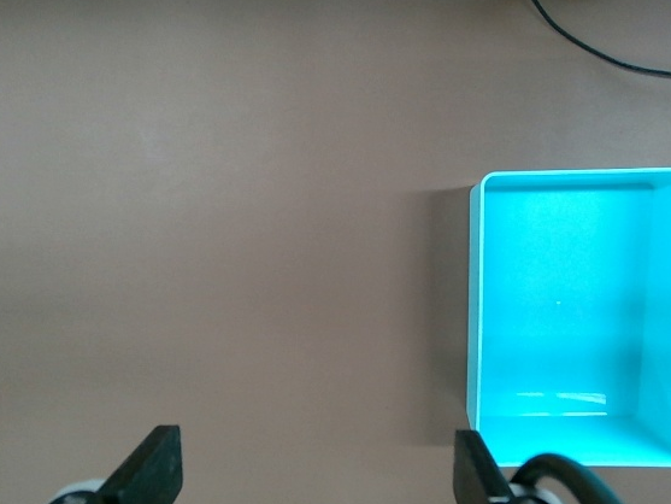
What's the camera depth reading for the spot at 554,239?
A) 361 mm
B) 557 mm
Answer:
B
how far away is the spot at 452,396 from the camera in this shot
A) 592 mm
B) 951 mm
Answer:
A
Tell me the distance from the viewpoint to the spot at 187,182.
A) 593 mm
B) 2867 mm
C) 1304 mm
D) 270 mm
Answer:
A
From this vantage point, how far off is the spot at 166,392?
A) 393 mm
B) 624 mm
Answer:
B
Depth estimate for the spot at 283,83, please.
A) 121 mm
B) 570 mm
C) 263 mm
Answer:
B
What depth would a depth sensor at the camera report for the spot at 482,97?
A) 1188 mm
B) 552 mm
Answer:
B
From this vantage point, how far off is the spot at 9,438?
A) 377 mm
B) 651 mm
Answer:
B
